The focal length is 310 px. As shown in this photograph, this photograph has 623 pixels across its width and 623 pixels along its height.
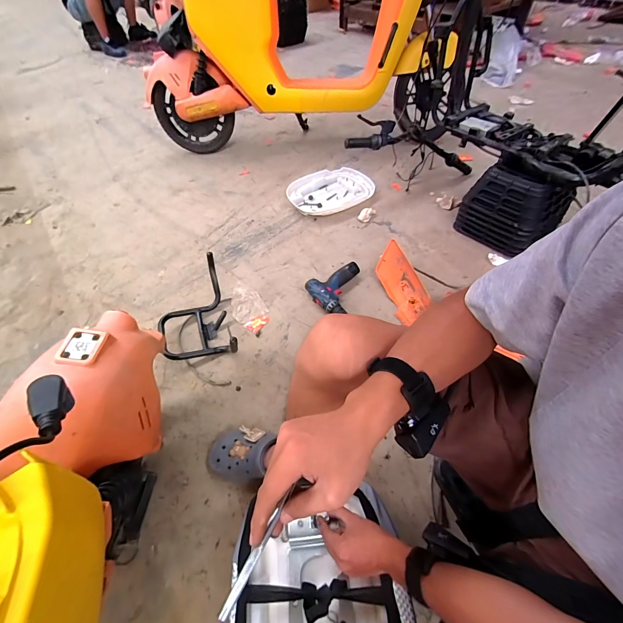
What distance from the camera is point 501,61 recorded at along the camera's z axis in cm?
196.5

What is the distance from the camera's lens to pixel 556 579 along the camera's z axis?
0.363 meters

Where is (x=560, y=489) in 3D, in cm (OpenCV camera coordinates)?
(22.6, 16.2, 28.0)

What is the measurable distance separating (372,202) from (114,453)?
1145mm

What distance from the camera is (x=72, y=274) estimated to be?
108.1cm

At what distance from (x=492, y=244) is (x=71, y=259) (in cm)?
148.4

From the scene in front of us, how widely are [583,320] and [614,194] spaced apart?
98 millimetres

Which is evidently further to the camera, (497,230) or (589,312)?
(497,230)

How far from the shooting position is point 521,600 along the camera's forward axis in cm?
32.1

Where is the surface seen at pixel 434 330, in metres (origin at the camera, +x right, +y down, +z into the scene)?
(0.137, 0.021, 0.344)

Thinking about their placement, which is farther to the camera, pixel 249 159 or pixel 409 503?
pixel 249 159

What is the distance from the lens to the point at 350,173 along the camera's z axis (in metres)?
1.319

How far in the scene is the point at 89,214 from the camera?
128.2 cm

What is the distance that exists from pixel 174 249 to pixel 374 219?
2.448 feet

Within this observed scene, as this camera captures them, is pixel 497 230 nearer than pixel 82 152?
Yes

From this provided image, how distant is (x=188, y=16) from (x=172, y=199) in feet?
2.096

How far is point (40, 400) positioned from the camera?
0.287 metres

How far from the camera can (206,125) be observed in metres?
1.445

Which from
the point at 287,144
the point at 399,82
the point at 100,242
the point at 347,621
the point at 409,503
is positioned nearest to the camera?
the point at 347,621

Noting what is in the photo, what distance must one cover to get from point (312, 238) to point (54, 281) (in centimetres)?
90.8

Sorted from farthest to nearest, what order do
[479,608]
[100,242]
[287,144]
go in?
[287,144] > [100,242] > [479,608]

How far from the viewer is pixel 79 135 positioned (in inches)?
67.41

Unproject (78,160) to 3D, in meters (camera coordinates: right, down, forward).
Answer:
(-1.169, -0.757, 1.547)
